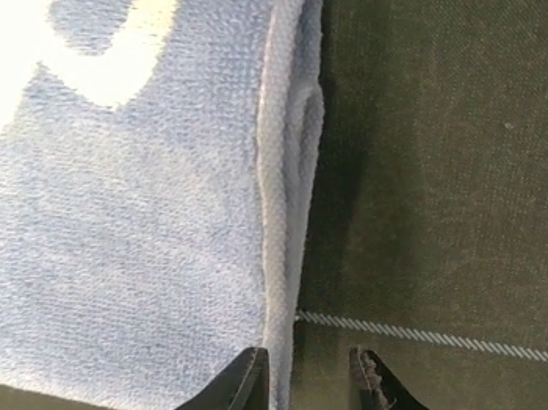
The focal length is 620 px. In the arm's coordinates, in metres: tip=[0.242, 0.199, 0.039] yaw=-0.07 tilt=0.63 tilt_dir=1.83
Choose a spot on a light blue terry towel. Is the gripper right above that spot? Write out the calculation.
Light blue terry towel: at (66, 141)
Where the gripper would land: (330, 330)
Error right in the image ≈ -0.062 m
Error up in the image ≈ 0.053 m
Image right, in the arm's axes = (cos(yaw), sin(yaw)) = (cos(-0.07), sin(-0.07)) = (0.998, -0.070)
Image up, in the arm's axes = (-sin(yaw), cos(yaw)) = (0.070, 0.998)
Move = error right × image right + error up × image up = -0.062 × (0.998, -0.070) + 0.053 × (0.070, 0.998) = (-0.058, 0.057) m
New position = tip + move = (0.242, 0.199) + (-0.058, 0.057) = (0.184, 0.256) m
Length of the move = √((-0.058)² + 0.057²) = 0.081 m
Lined up (within 0.02 m)? 0.081 ≥ 0.02, so no
